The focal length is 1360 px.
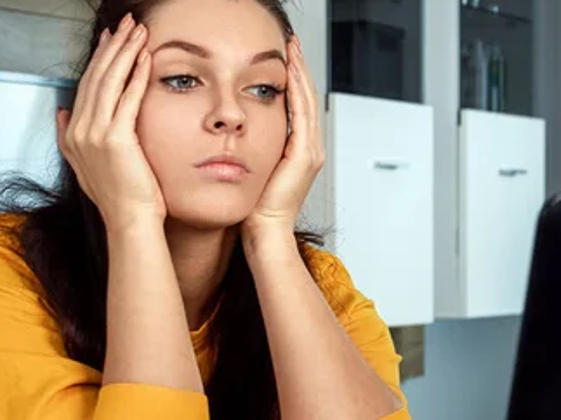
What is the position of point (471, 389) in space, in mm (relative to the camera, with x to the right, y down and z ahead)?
(573, 540, 4045)

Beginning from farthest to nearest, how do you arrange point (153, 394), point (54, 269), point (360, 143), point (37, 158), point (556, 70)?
point (556, 70)
point (360, 143)
point (37, 158)
point (54, 269)
point (153, 394)

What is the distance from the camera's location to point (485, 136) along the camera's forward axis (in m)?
3.39

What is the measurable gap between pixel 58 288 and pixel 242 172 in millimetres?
207

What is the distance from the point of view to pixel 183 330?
3.89 feet

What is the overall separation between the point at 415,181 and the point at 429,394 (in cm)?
100

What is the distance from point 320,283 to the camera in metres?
1.49

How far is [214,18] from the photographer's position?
53.3 inches

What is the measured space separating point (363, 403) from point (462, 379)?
285 cm

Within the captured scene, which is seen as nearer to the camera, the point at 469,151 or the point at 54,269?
the point at 54,269

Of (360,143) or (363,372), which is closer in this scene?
(363,372)

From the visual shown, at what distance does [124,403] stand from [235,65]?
1.24ft

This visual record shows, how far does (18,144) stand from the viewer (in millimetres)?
2177

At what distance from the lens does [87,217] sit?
142cm

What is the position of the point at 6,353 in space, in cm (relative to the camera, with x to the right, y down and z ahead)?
(-24, 12, 119)

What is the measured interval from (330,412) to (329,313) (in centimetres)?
11

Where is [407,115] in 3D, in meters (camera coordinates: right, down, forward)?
(0.29, -0.21, 3.07)

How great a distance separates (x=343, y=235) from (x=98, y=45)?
1.49 m

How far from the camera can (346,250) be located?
2.89m

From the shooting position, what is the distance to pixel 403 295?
3.09m

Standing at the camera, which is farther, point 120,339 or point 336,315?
point 336,315

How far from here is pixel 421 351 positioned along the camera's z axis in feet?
11.6

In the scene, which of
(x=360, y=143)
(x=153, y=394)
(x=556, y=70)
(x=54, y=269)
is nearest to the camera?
(x=153, y=394)
